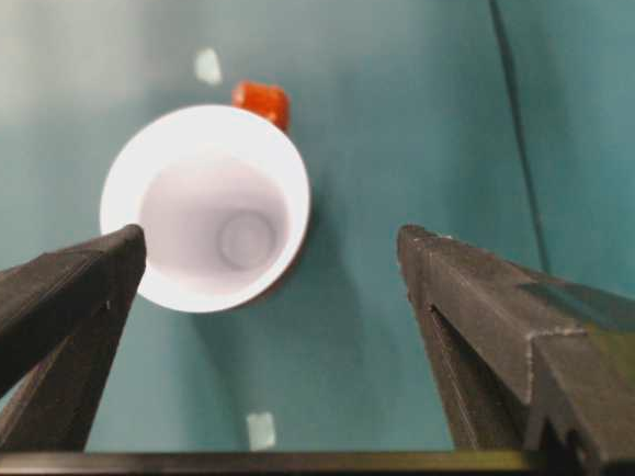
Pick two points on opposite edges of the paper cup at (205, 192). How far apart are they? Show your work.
Physical size ~ 7.8 cm
Opposite edges: (172, 111), (249, 300)
Size in pixels = sqrt((249 - 172)**2 + (300 - 111)**2) = 204 px
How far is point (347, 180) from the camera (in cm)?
34.8
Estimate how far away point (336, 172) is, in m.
0.348
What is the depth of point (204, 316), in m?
0.339
